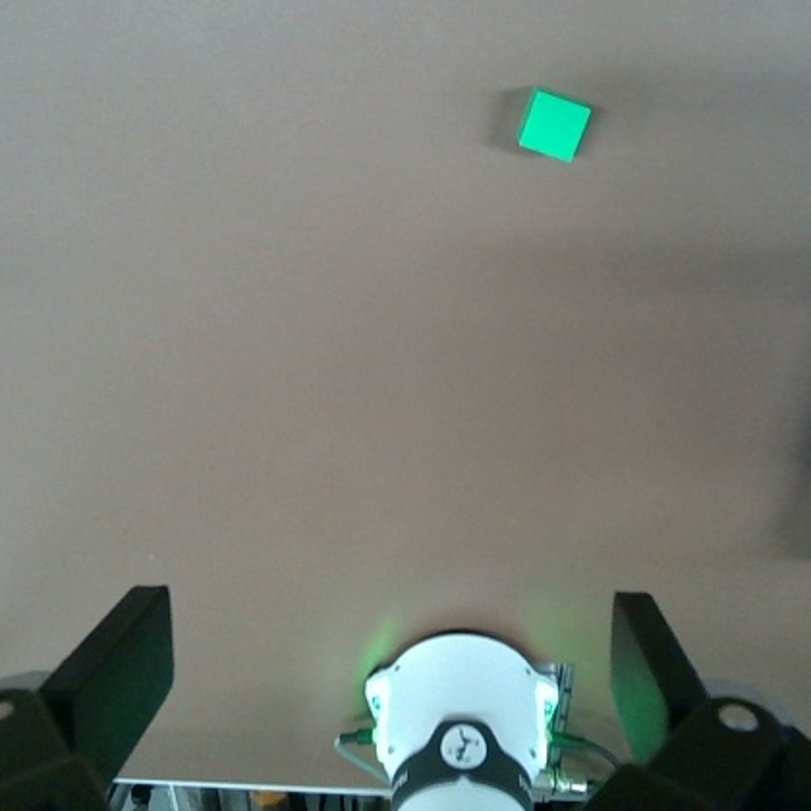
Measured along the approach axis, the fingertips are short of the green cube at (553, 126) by 32.2 centimetres.
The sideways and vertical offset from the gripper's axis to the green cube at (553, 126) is 8.0 centimetres right and 17.9 centimetres up.
